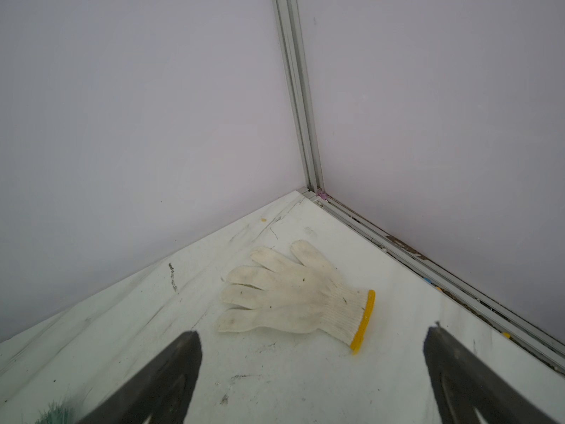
With respect to the gripper, is the paper scraps seen at (505,335) located on the left or on the right? Return JSON.
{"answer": "right"}
Give the along-axis distance from the fingertip plane to the paper scraps seen at (505,335). Answer in cm. Return JSON.
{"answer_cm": 9.8}
how far from the side rail seen at (459,290) are the gripper tips right now
Answer in cm. Return JSON.
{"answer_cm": 27.3}
Is the glove seen at (293,293) to your left, gripper-wise? Return JSON.
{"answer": true}
Distance of the glove seen at (293,293) from the lens? Answer in cm. Return JSON.
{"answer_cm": 31.3}
